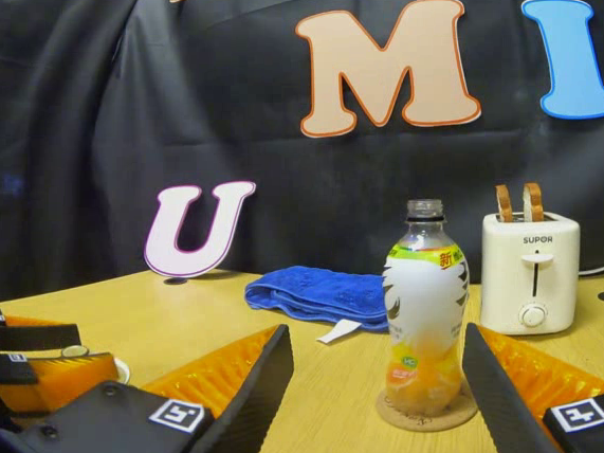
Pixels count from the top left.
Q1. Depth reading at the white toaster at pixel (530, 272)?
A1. 32.3 cm

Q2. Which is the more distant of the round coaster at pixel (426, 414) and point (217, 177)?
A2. Point (217, 177)

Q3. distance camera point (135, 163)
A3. 97.2 cm

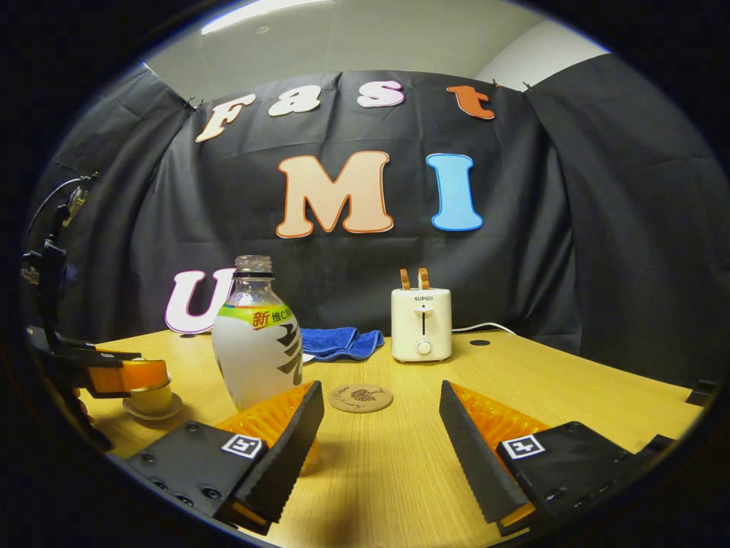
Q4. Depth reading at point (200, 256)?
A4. 74.0 cm

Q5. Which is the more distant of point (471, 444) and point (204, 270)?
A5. Point (204, 270)

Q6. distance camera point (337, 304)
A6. 68.7 cm

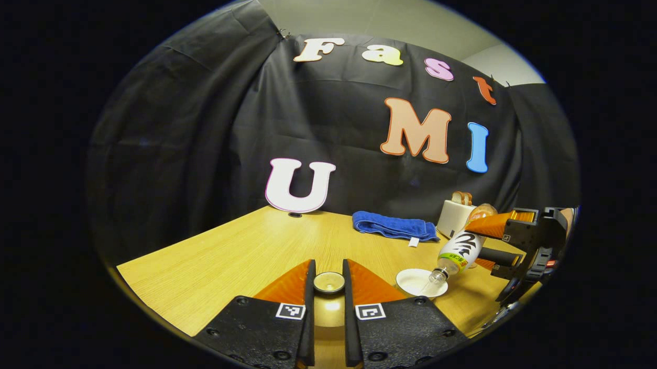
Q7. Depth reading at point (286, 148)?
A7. 77.6 cm

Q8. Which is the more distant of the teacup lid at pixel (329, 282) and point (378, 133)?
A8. Point (378, 133)

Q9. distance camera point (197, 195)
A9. 53.0 cm

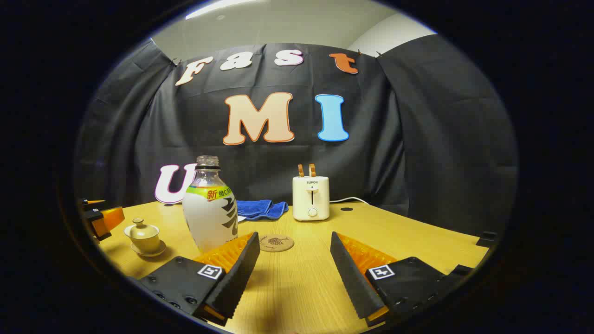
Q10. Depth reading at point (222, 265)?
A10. 8.0 cm

